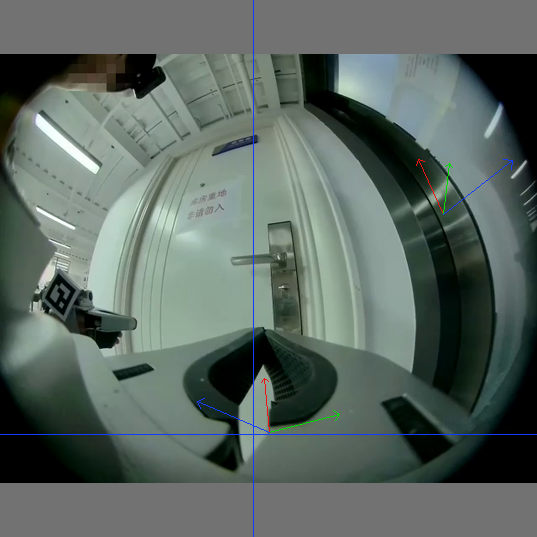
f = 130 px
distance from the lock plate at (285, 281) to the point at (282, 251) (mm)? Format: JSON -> {"answer_mm": 88}
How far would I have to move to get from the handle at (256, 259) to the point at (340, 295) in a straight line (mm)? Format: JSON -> {"answer_mm": 213}
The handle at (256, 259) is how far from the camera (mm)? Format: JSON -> {"answer_mm": 296}
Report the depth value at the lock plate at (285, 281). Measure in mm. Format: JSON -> {"answer_mm": 332}
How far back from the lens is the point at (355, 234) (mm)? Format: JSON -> {"answer_mm": 302}
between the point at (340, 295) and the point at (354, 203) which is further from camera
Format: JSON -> {"answer": "point at (354, 203)"}
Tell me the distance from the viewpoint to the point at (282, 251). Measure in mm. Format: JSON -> {"answer_mm": 359}
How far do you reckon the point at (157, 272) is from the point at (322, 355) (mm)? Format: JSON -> {"answer_mm": 622}
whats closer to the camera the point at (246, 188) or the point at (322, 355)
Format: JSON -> {"answer": "point at (322, 355)"}
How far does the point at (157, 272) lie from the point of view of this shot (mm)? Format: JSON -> {"answer_mm": 435}
